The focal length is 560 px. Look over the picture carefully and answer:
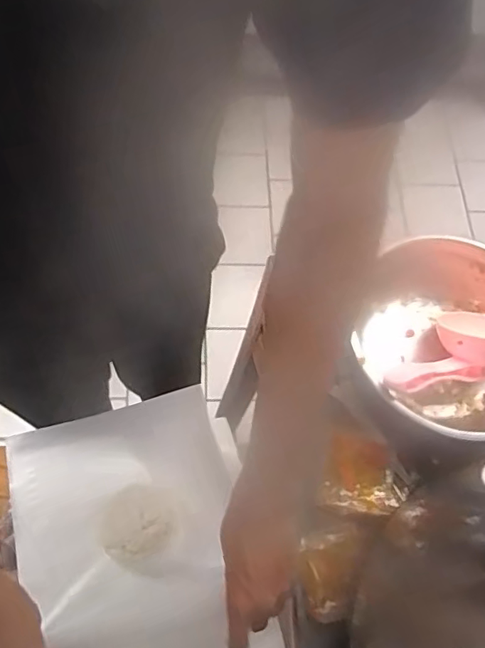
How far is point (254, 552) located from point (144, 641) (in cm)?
17.4

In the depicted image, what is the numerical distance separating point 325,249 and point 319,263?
0.01 metres

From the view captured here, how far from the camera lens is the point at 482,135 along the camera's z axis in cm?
184.4

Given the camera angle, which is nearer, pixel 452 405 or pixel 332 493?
pixel 332 493

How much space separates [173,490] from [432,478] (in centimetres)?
27.4

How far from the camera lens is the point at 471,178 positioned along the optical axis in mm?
1727

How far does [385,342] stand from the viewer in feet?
2.25

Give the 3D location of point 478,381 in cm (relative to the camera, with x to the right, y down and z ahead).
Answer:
(26.4, 6.5, 64.8)

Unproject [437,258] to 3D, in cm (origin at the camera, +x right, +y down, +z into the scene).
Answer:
(23.3, -7.8, 69.6)

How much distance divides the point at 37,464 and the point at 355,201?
444 mm

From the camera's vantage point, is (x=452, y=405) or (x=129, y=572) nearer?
(x=129, y=572)

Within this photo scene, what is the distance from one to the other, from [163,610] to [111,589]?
5.9 centimetres

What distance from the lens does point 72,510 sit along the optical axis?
0.59 meters

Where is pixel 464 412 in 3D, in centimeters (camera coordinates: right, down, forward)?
(24.8, 10.1, 64.7)

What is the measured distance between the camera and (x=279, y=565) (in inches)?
20.12

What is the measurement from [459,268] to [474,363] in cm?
12.0

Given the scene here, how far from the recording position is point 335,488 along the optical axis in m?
0.59

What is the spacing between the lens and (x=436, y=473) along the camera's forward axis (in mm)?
604

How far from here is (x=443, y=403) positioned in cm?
65.6

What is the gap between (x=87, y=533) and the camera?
57.9 centimetres
